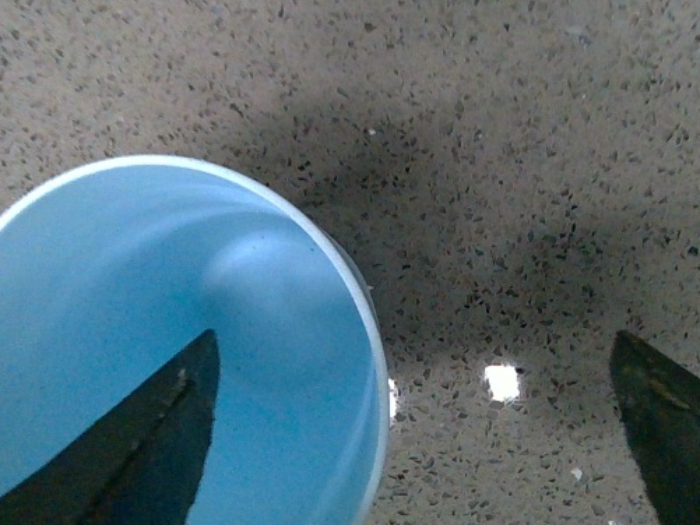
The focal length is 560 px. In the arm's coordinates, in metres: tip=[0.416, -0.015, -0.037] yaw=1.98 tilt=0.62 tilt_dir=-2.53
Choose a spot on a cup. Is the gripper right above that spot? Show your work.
Cup: at (132, 254)
Where the gripper would land: (402, 345)
Offset right in the image ≈ -0.063 m
Offset up in the image ≈ 0.015 m
Image right, in the arm's axes = (cos(yaw), sin(yaw)) = (cos(1.98), sin(1.98)) = (-0.398, 0.917)
Image up, in the arm's axes = (-sin(yaw), cos(yaw)) = (-0.917, -0.398)
Move = offset right × image right + offset up × image up = -0.063 × (-0.398, 0.917) + 0.015 × (-0.917, -0.398) = (0.011, -0.064) m
New position = tip + move = (0.416, -0.015) + (0.011, -0.064) = (0.427, -0.079) m
Length of the move = √(0.011² + (-0.064)²) = 0.065 m
Lined up (within 0.02 m)? 0.065 ≥ 0.02, so no
